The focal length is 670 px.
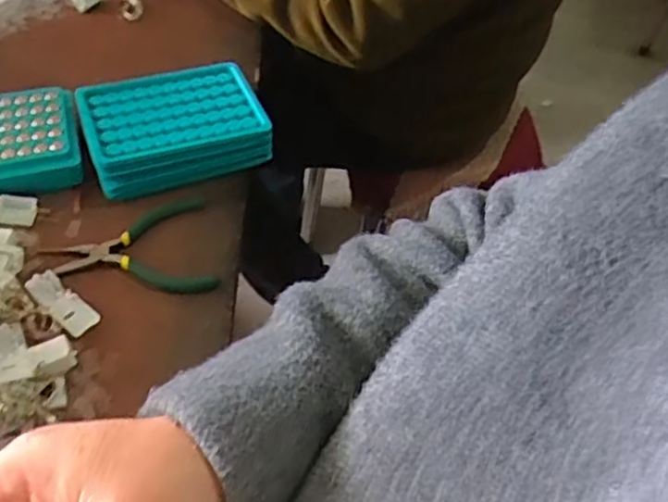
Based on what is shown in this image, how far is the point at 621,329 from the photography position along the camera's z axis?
0.234m

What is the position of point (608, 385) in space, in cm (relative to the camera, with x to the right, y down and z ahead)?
(9.6, 4.7, 23.4)

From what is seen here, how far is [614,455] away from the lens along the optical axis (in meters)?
0.229

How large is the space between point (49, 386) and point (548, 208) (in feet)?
1.014

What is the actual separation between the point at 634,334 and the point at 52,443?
0.214m

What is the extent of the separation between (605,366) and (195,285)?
29.6cm

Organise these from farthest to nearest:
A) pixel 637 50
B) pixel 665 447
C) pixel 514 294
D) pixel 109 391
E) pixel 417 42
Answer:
pixel 637 50 > pixel 417 42 > pixel 109 391 > pixel 514 294 > pixel 665 447

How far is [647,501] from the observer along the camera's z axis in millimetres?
197

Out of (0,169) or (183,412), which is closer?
(183,412)

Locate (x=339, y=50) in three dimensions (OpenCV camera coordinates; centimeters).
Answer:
(0.5, -20.0, 66.8)

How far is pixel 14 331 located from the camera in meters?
0.429

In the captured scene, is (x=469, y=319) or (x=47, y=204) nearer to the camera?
(x=469, y=319)

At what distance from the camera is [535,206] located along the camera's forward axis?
0.835 ft

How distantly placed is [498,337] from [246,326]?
95.1 centimetres

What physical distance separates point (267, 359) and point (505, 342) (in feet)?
0.328

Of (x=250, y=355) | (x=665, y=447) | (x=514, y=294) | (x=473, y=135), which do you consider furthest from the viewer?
(x=473, y=135)

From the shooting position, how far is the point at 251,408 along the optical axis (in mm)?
265

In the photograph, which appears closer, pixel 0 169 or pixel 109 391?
pixel 109 391

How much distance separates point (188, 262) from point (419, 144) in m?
0.470

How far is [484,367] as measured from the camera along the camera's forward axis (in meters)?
0.249

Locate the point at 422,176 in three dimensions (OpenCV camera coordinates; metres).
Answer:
(0.124, -0.105, 0.941)

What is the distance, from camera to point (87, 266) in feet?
1.529

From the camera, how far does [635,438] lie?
0.740 feet
